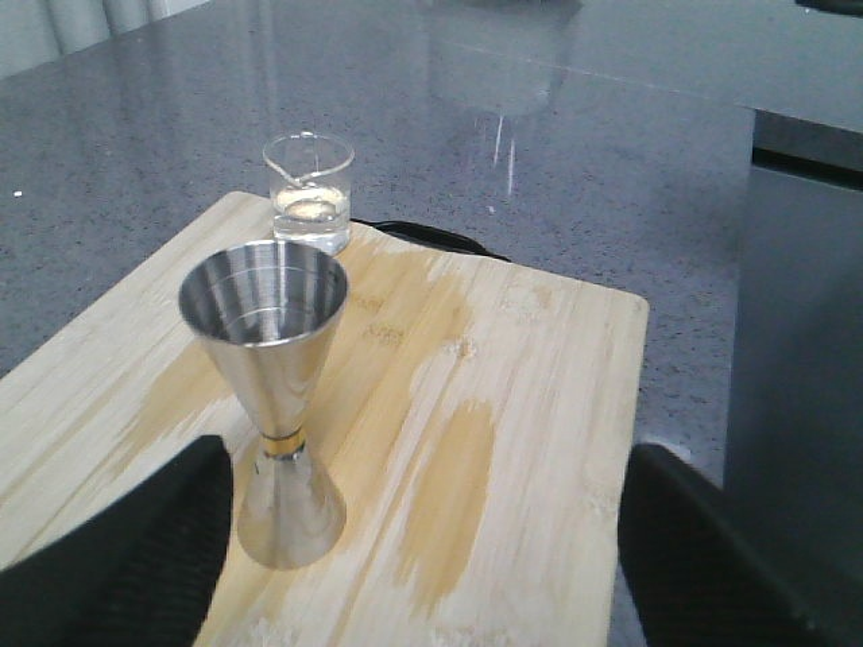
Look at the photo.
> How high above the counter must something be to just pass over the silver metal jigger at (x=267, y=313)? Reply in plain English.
It reaches 130mm.
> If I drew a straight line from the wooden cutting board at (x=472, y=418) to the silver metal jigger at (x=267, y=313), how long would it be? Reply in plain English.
Approximately 130mm.
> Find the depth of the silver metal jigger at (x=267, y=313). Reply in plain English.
The camera is 215mm from the silver metal jigger at (x=267, y=313).
